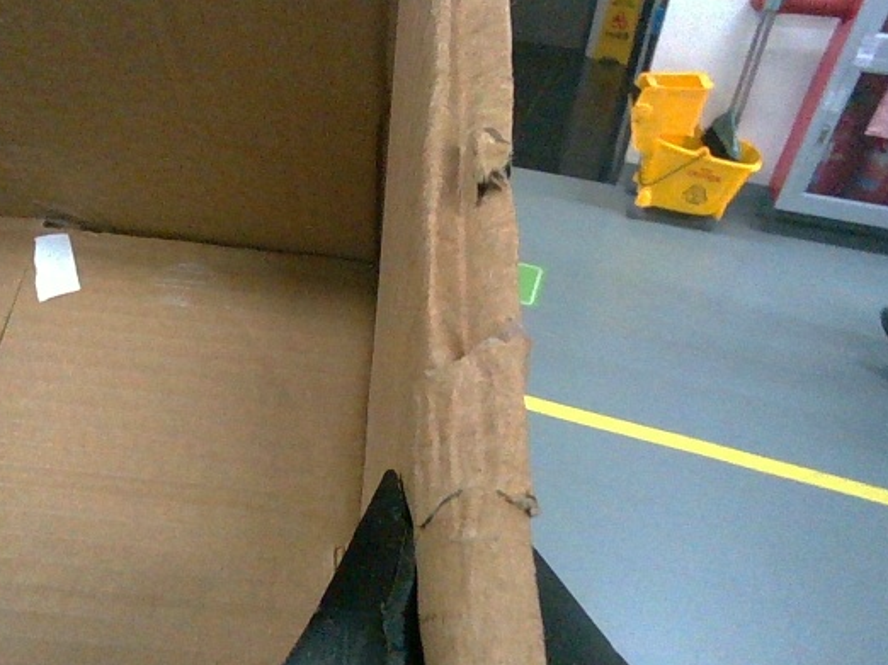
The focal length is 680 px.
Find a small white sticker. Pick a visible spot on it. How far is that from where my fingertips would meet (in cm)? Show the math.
Where the fingertips would meet: pixel (424, 491), depth ≈ 10.1 cm
Small white sticker: pixel (55, 266), depth ≈ 28.7 cm
Ahead = object depth - fingertip depth = 28.7 - 10.1 = 18.6 cm
Right of the fingertips ≈ -13.9 cm
Down from the fingertips ≈ -5.3 cm
Distance = √(ahead² + right² + down²) = √(18.6² + (-13.9)² + (-5.3)²) = 23.8 cm
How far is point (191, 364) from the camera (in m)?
0.270
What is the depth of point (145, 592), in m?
0.229
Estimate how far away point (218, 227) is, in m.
0.282
